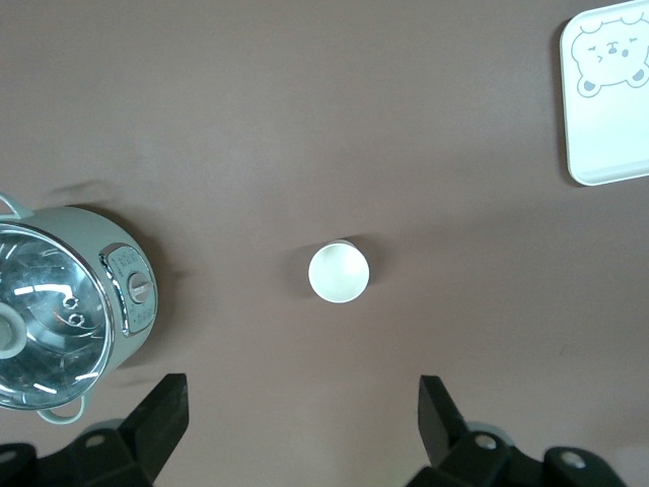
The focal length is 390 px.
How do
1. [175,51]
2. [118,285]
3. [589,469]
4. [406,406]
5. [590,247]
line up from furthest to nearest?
[406,406] > [590,247] > [175,51] > [118,285] > [589,469]

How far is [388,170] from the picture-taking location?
0.548 metres

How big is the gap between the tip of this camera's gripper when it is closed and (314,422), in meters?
0.517

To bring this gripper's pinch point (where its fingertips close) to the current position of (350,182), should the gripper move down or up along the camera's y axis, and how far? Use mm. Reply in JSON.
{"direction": "up", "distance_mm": 155}

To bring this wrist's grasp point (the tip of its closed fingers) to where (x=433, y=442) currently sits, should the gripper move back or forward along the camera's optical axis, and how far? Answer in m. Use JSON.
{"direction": "back", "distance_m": 0.034}

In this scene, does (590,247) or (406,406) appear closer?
(590,247)

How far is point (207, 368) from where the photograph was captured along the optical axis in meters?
0.620

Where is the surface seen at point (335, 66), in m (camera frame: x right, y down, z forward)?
(0.010, -0.242, 0.523)

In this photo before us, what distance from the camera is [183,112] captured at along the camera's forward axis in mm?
540

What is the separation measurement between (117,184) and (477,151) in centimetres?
51.2

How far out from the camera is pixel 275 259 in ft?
1.901

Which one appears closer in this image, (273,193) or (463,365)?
(273,193)

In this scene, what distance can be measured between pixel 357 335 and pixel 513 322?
0.235m

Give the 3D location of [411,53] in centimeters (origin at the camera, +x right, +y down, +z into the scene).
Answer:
(11.0, -25.7, 51.6)

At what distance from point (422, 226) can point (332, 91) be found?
0.225 metres

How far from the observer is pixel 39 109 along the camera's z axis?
1.789 ft

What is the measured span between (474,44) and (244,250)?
0.420m

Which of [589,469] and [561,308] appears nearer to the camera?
[589,469]

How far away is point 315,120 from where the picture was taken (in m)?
0.537

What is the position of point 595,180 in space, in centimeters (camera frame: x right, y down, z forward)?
(36.9, -9.3, 53.6)

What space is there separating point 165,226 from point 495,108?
0.492 m

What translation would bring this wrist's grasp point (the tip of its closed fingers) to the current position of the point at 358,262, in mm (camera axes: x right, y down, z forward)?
(48, -44, 324)

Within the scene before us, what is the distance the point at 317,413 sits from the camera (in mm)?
629

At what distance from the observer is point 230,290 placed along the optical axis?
0.592 meters

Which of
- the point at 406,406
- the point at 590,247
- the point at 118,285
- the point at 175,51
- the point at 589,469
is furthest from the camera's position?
the point at 406,406

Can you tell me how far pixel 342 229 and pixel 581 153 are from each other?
344 mm

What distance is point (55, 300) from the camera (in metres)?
0.491
